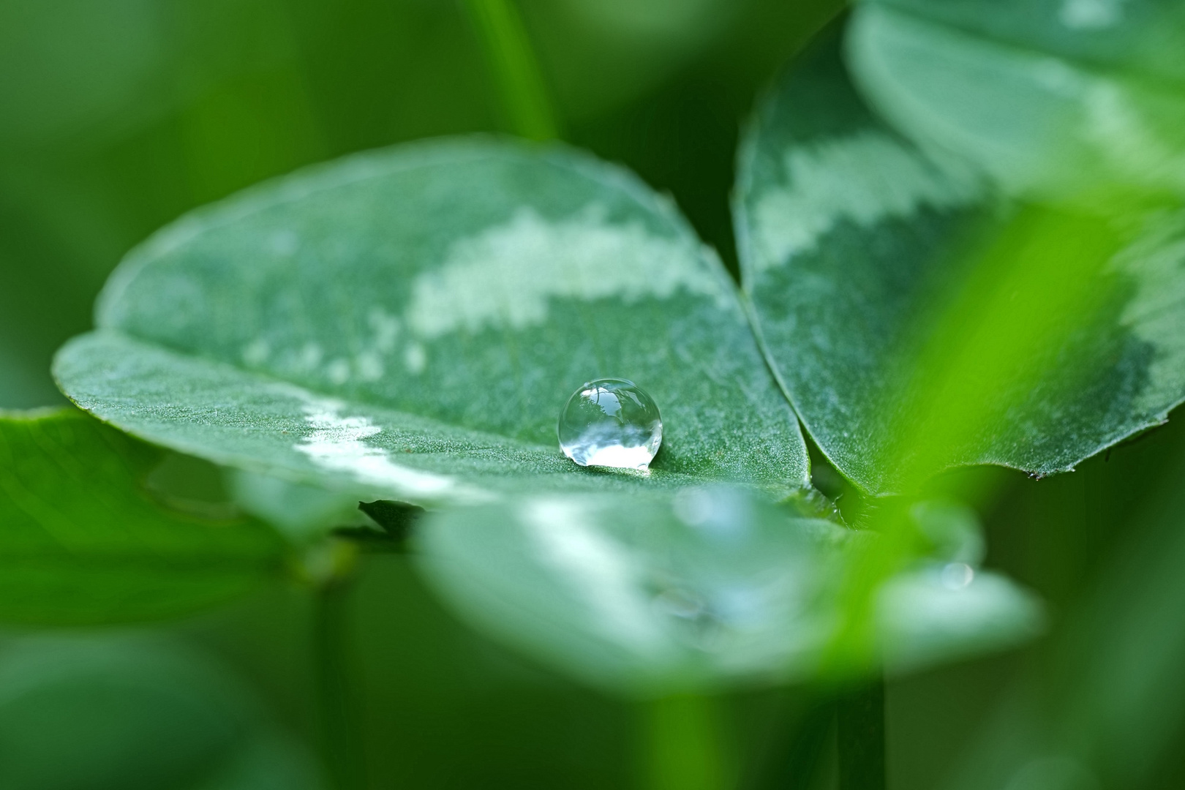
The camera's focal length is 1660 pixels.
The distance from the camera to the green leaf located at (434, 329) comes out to 2.0 inches.
